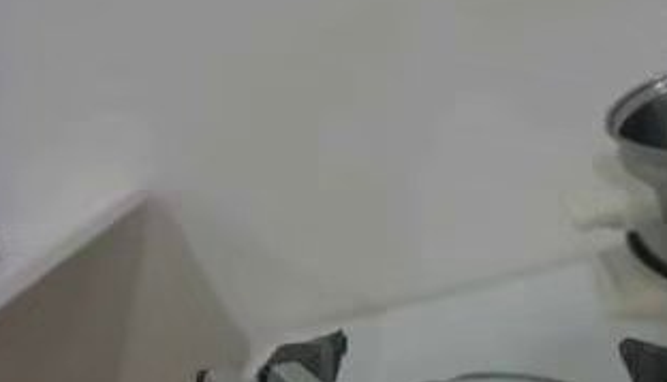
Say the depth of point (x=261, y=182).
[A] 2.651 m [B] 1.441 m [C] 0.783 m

C

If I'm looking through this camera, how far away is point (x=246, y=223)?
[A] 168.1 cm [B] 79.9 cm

B

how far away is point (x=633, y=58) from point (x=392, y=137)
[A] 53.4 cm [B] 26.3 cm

B

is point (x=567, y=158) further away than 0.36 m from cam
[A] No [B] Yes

B

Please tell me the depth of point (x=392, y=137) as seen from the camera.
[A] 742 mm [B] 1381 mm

A

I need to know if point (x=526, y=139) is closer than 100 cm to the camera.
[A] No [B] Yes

B

